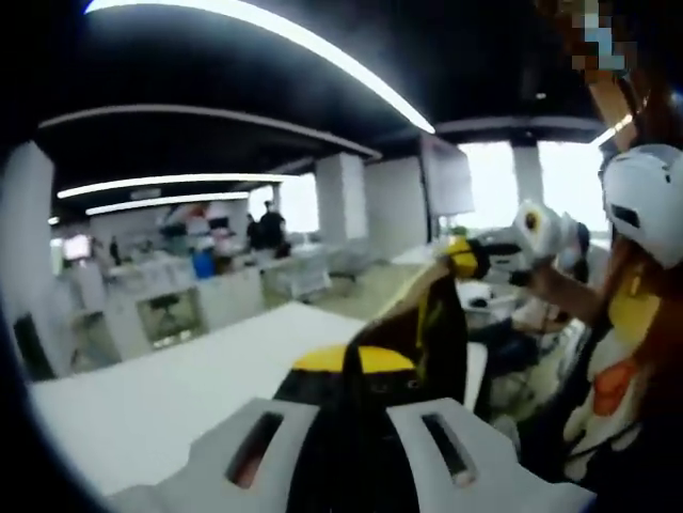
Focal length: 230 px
how far away is the point at (509, 267) from the camera in this shot
Say it as you would aloud.
twenty-four centimetres
Between the point at (303, 295) and the point at (266, 156), which is at greater depth?
the point at (266, 156)
Find the distance between the point at (403, 121) and the camera. Say it as you would aloud.
three hundred seventy-six centimetres
how much further back is the point at (372, 283) compared to the point at (533, 222)
Say it as you would aloud.
four hundred three centimetres
Depth to the point at (480, 221), please. Say it as you would aloud.
four hundred five centimetres
